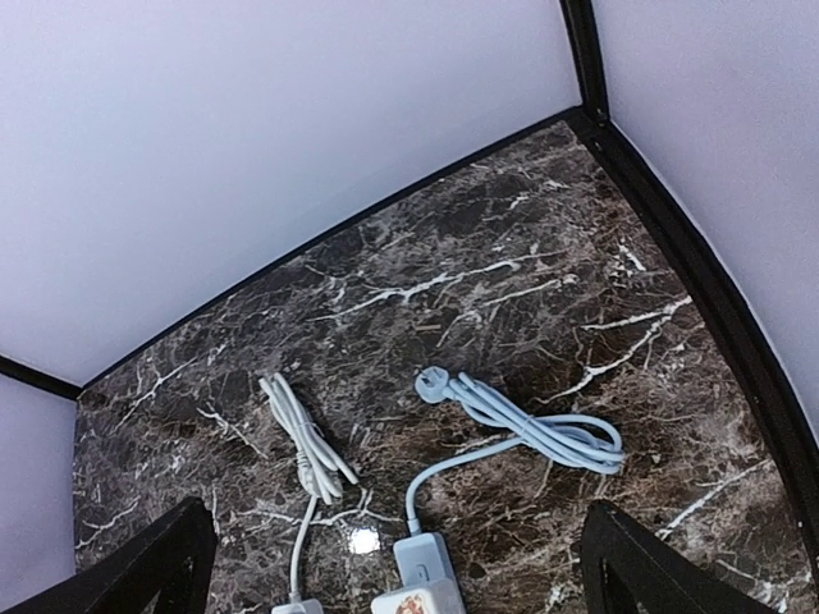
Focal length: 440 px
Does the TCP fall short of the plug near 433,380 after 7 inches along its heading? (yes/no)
Yes

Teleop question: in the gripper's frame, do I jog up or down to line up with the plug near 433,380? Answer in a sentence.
Go down.

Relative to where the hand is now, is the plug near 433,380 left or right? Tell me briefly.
Should be right.

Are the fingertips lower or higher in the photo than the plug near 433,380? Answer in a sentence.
In the photo, the fingertips appear lower than the plug near 433,380.

